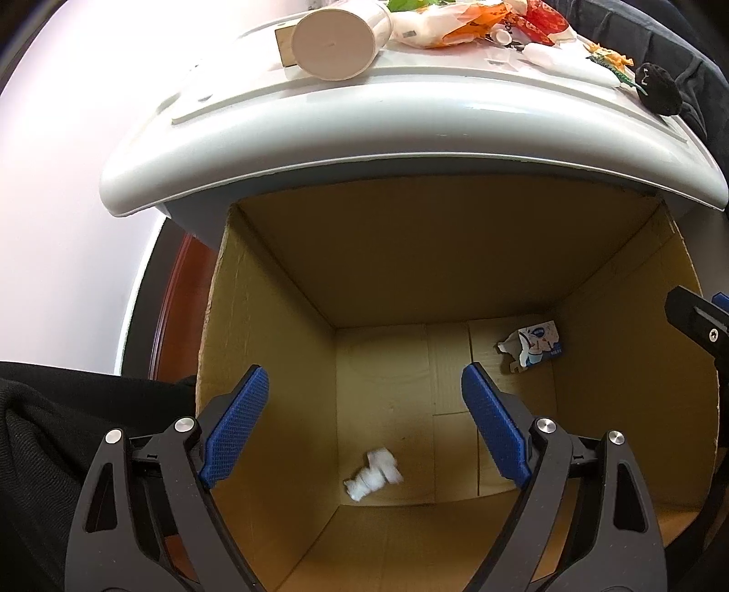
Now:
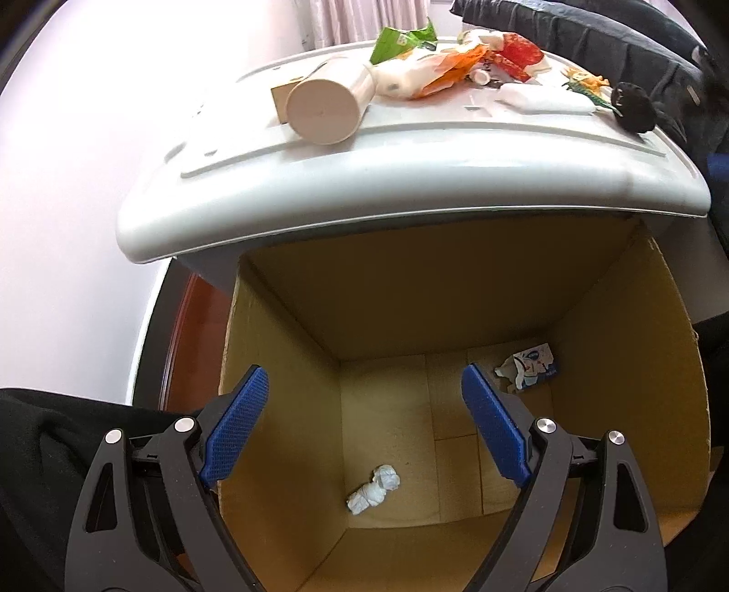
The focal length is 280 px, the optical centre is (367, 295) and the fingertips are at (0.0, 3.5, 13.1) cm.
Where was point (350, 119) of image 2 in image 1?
[363, 52]
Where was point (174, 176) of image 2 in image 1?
[165, 124]
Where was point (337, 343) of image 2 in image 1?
[335, 309]
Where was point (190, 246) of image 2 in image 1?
[177, 191]
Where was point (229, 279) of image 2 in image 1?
[217, 231]
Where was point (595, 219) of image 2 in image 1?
[615, 191]
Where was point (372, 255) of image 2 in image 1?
[380, 206]
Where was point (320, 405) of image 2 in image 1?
[315, 378]
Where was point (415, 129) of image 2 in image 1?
[433, 73]
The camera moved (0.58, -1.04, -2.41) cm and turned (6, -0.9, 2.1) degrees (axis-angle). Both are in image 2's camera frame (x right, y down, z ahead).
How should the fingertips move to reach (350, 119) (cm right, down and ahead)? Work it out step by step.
In image 1: (363, 52)
Lens distortion: too large to triangulate
Depth: about 14.1 cm
Right of the camera: about -1.0 cm
Down from the camera: about -10.4 cm
From the fingertips = (right, down, depth) - fingertips = (-1.0, -10.4, 14.1) - (0.0, 3.5, 13.1) = (-1.0, -13.9, 1.0) cm
Between the fingers? no
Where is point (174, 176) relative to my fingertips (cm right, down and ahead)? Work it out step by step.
In image 1: (165, 124)
Lens distortion: too large to triangulate
Depth: about 19.4 cm
Right of the camera: about -17.6 cm
Down from the camera: about -10.9 cm
From the fingertips = (right, down, depth) - fingertips = (-17.6, -10.9, 19.4) - (0.0, 3.5, 13.1) = (-17.6, -14.4, 6.3) cm
Between the fingers? no
